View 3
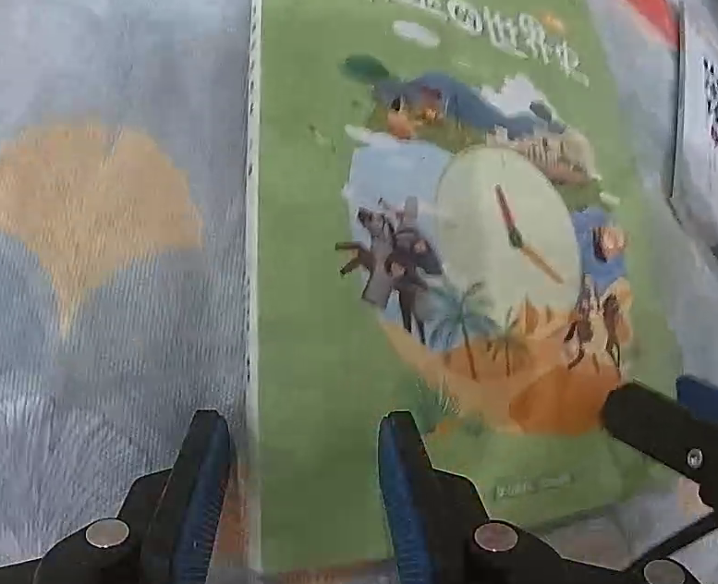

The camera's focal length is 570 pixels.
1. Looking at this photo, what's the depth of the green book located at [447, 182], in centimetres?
17.5 centimeters
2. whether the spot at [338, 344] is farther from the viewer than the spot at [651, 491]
no
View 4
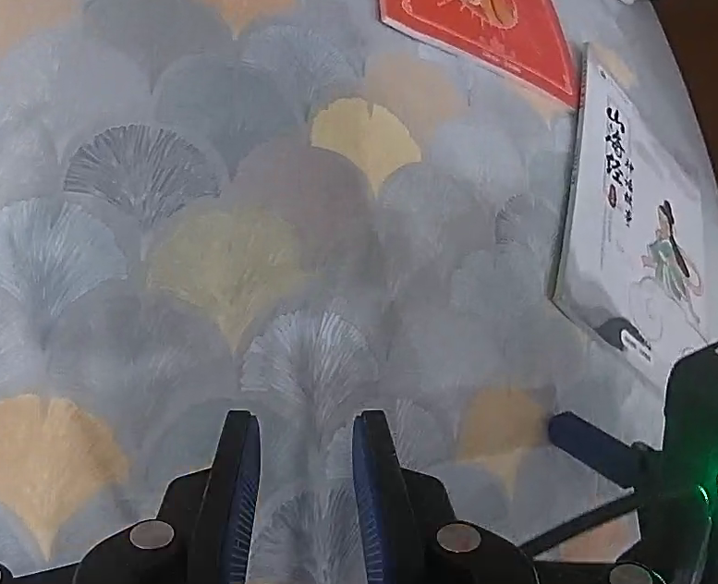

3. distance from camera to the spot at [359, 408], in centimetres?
21.7 centimeters
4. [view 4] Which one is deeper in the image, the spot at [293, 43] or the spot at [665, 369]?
the spot at [665, 369]
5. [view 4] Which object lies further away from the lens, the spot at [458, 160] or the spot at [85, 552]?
the spot at [458, 160]
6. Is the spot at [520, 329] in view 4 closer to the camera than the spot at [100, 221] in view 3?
no
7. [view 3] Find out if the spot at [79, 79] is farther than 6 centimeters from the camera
yes
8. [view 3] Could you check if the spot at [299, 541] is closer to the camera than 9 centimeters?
no
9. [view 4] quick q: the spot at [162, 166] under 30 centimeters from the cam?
yes
